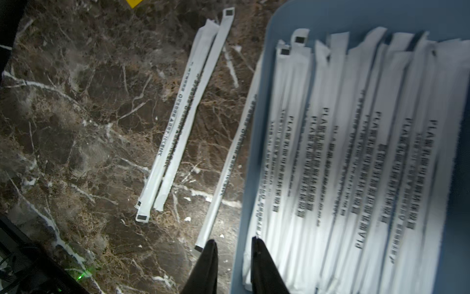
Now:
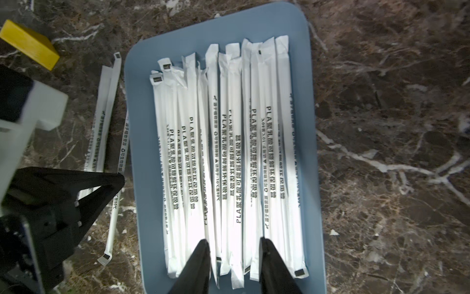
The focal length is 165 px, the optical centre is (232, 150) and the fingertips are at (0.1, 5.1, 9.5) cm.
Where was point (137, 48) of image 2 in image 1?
[285, 7]
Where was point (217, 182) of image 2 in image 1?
[339, 193]
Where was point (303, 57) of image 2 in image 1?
out of view
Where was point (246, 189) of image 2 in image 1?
[375, 211]
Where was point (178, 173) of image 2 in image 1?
[289, 170]
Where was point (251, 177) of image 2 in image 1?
[385, 198]
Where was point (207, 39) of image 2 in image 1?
[372, 19]
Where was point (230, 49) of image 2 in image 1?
[398, 39]
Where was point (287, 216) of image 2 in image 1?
[420, 255]
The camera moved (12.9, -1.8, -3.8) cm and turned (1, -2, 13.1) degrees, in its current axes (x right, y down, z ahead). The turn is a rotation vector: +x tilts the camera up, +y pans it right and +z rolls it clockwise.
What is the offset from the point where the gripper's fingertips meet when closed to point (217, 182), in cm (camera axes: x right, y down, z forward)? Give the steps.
Match in image 1: (339, 193)
Lens distortion: small
Corrected for the turn = (339, 193) rotated by (-1, 2, -13.1) degrees = (355, 170)
Disparity in x = 355 - 217 = 138 px
Pixels from centre = 355 - 232 = 123 px
Depth = (focal length * move right - pixels from centre * move ahead) / disparity = (165 * 12.9 - 123 * (-3.8)) / 138 = (2128.5 - (-467.4)) / 138 = 2595.9 / 138 = 18.8 cm
Right of the camera ~ -1.7 cm
Down from the camera ~ 3.4 cm
From the fingertips = (right, down, depth) - fingertips = (-1.7, 3.4, 18.8) - (0.1, 5.1, 9.5) = (-1.8, -1.7, 9.3) cm
Between the fingers? no
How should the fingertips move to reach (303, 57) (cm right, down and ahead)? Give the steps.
Match in image 1: out of view, so can't triangulate
Depth by eye ~ 14.9 cm
Right of the camera ~ 6.4 cm
Down from the camera ~ -7.9 cm
From the fingertips = (right, down, depth) - fingertips = (6.4, -7.9, 14.9) - (0.1, 5.1, 9.5) = (6.3, -13.0, 5.4) cm
Between the fingers? no
